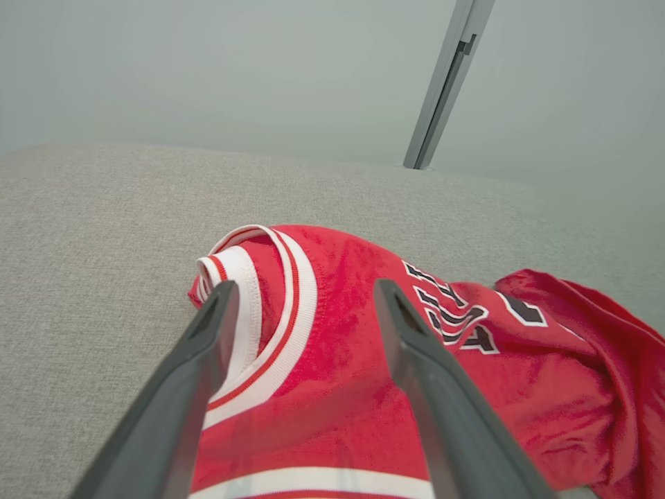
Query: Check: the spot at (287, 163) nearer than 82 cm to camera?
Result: Yes
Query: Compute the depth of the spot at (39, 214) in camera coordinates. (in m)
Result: 0.282 m
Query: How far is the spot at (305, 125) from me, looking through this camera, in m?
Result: 0.698 m
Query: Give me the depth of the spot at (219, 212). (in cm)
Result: 31.4 cm
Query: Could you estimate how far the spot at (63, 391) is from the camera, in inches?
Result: 6.9 in
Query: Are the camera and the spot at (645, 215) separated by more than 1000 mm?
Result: No
